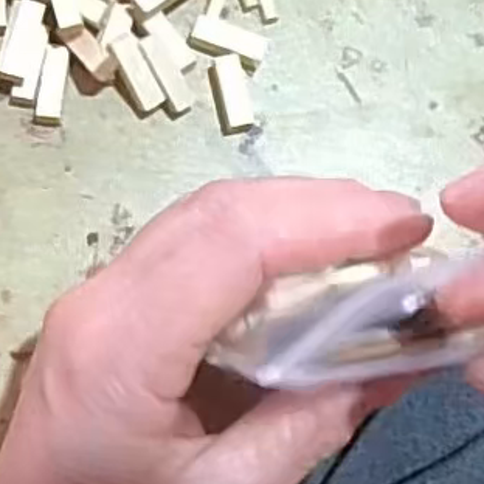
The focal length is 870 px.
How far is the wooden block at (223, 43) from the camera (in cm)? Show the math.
Opposite edges: (191, 28), (266, 55)
Actual span ≈ 2.6 cm
Apparent span = √((266 - 191)² + (55 - 28)²) = 80 px
Distance from the camera = focal length · actual span / apparent span = 870 · 2.6 / 80 = 28.3 cm
